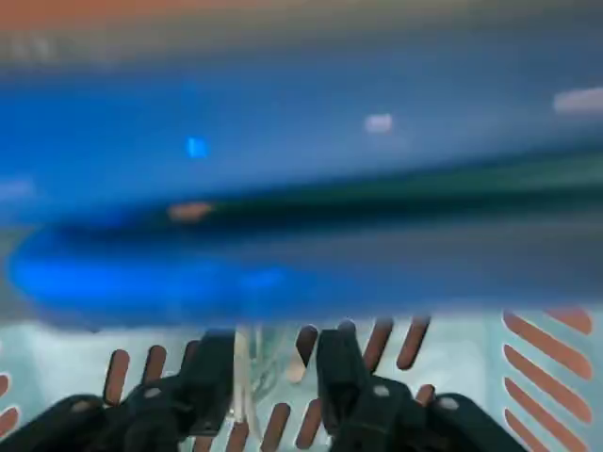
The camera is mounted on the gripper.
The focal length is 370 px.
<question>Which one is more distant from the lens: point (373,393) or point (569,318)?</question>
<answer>Point (569,318)</answer>
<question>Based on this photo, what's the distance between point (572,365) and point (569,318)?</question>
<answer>Approximately 0.020 meters</answer>
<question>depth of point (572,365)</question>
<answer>Approximately 0.150 meters</answer>
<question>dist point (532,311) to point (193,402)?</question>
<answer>Approximately 0.154 meters</answer>
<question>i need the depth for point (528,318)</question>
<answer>Approximately 0.173 meters</answer>
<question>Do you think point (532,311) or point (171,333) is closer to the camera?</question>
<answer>Point (532,311)</answer>
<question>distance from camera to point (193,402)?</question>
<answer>Approximately 0.103 meters</answer>
